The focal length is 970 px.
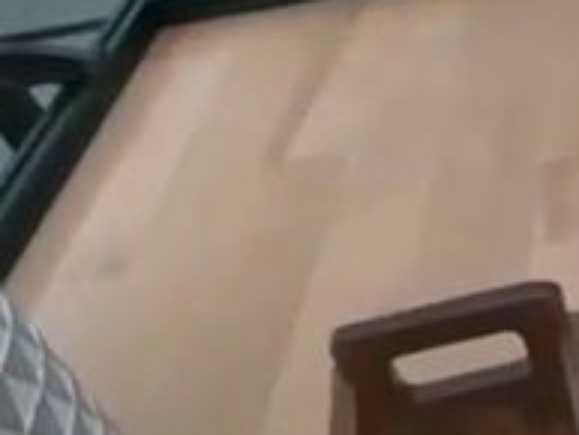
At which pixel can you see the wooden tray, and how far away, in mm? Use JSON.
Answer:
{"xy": [442, 424], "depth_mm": 309}

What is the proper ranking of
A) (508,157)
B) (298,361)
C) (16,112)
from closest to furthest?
(298,361) → (508,157) → (16,112)

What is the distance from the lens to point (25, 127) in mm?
609

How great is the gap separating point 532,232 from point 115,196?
0.732 ft

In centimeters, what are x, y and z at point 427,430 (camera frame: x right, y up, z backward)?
(4.4, -6.9, -31.0)

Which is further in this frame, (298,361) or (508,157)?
(508,157)

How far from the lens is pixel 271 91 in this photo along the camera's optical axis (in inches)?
21.14

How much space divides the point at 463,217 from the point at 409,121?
83 millimetres

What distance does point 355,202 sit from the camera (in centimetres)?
43.8

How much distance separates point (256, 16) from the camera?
0.61 m

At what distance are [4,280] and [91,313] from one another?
0.06 metres

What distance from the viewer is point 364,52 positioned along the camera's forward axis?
0.53 m

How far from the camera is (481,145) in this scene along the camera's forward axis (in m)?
0.43

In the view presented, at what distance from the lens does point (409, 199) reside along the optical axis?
426mm

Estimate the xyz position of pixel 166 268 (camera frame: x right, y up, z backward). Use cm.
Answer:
(-5.1, -2.3, -45.3)

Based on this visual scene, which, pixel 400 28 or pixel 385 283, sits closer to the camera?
pixel 385 283

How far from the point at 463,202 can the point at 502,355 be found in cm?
10.8

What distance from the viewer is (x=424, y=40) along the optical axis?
0.52 metres
